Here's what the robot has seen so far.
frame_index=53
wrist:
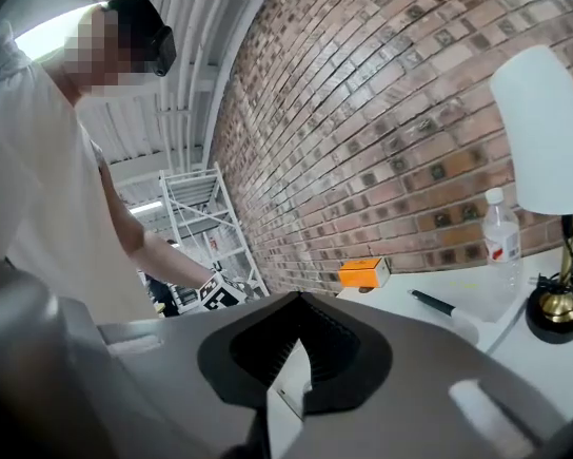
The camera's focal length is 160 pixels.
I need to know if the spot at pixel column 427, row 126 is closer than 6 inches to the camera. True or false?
False

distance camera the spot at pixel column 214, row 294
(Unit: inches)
Seen from the camera, the spot at pixel column 214, row 294 lies at a depth of 11.5 inches.

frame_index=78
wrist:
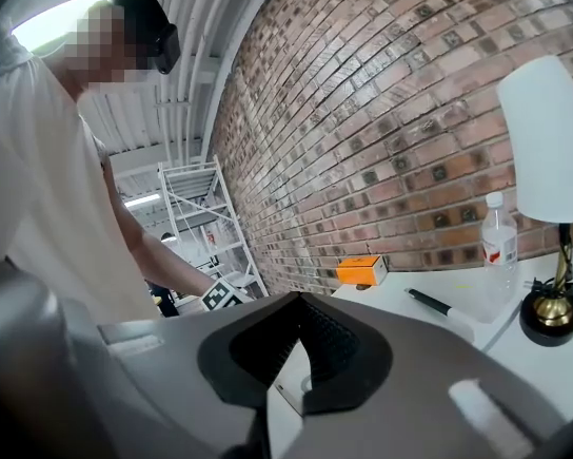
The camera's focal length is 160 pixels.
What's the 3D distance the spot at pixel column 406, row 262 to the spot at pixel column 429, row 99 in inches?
Going straight from the spot at pixel column 406, row 262 to the spot at pixel column 429, row 99 covers 19.7 inches.

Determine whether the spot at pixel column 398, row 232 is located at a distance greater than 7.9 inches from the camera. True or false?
True

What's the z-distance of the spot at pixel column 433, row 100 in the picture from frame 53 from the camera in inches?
The spot at pixel column 433, row 100 in the picture from frame 53 appears at a camera distance of 9.0 inches.

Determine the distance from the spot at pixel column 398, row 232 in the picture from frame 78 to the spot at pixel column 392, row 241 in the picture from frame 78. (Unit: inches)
Between the spot at pixel column 398, row 232 in the picture from frame 78 and the spot at pixel column 392, row 241 in the picture from frame 78, the distance is 1.7 inches.

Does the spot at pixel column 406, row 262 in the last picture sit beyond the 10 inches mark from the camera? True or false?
True

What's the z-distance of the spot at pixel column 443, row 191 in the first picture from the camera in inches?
The spot at pixel column 443, row 191 in the first picture has a depth from the camera of 11.8 inches.

